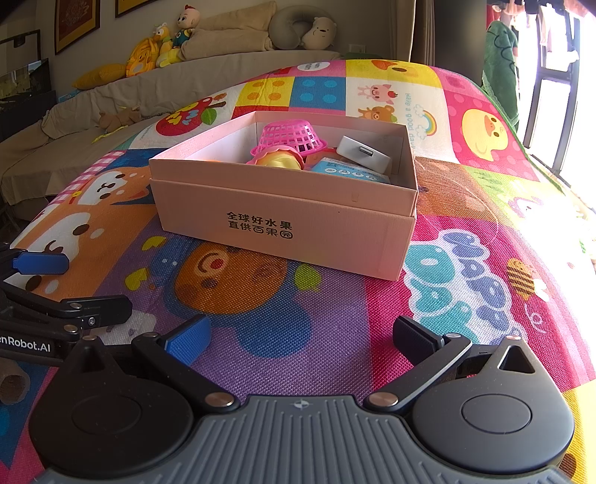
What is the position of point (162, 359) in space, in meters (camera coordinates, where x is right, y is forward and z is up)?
(-0.040, 0.069, -0.031)

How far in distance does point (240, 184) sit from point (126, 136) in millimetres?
1092

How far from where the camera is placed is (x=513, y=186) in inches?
14.09

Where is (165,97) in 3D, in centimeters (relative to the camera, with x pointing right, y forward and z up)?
(-70.0, 115.3, 79.5)

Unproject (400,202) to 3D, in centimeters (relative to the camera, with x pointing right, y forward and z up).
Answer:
(5.6, 15.0, 2.8)

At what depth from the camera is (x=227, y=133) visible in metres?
0.280

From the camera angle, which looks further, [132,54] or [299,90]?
[132,54]

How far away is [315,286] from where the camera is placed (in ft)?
0.595

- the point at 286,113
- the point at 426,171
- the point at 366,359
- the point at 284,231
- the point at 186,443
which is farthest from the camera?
the point at 426,171

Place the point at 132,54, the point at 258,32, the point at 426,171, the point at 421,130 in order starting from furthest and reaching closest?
the point at 132,54
the point at 258,32
the point at 421,130
the point at 426,171

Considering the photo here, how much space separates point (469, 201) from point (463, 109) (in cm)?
29.1

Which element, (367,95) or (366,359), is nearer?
(366,359)

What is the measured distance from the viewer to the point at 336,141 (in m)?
0.296

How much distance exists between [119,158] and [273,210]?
40.4 centimetres

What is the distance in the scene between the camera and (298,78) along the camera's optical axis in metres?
0.471

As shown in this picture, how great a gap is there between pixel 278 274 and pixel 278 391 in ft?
0.277

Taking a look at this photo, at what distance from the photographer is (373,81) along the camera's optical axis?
0.455m

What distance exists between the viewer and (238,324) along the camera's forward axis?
156 mm

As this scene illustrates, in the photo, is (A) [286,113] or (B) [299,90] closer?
(A) [286,113]

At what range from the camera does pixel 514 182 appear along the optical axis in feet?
1.207

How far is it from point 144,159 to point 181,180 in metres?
0.290

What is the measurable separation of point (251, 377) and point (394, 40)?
102.5 cm

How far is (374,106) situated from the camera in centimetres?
43.9
